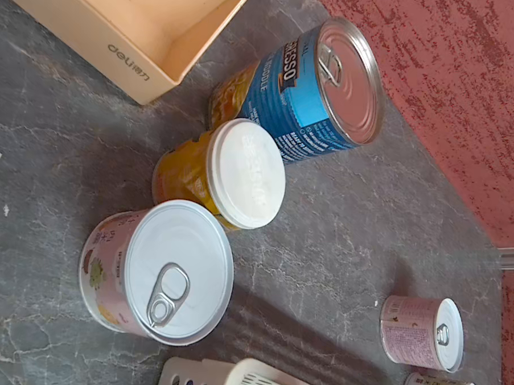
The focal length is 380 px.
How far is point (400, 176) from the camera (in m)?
0.551
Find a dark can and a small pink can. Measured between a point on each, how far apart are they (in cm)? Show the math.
Dark can: pixel (312, 90), depth ≈ 24.6 cm
Small pink can: pixel (422, 324), depth ≈ 42.6 cm
Offset in the image plane ≈ 26.2 cm
Depth offset = 42.6 - 24.6 = 18.0 cm
Straight-line distance = √(offset in the image plane² + depth offset²) = √(26.2² + 18.0²) = 31.8 cm
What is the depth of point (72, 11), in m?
0.225
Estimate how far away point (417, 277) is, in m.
0.540
